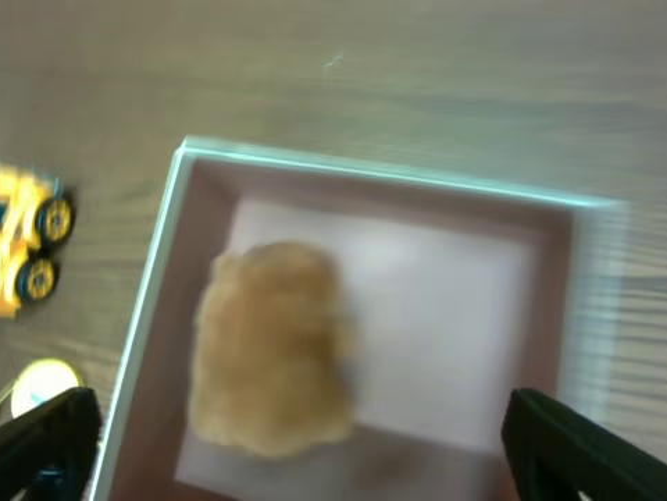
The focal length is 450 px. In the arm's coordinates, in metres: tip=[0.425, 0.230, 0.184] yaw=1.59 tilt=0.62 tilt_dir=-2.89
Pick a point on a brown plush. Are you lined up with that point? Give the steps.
Brown plush: pixel (268, 409)
Spot straight below the gripper: (339, 364)
Gap right in the image ≈ -0.031 m
Gap up in the image ≈ -0.020 m
Image right, in the arm's axes = (cos(yaw), sin(yaw)) = (cos(1.59), sin(1.59)) = (-0.019, 1.000)
Image up, in the arm's axes = (-sin(yaw), cos(yaw)) = (-1.000, -0.019)
Move = gap right × image right + gap up × image up = -0.031 × (-0.019, 1.000) + (-0.020) × (-1.000, -0.019) = (0.021, -0.031) m
Target = tip + move = (0.425, 0.230) + (0.021, -0.031) = (0.446, 0.199) m
Distance to move = √(0.021² + (-0.031)²) = 0.037 m
Lined up (within 0.02 m)? 0.037 ≥ 0.02, so no
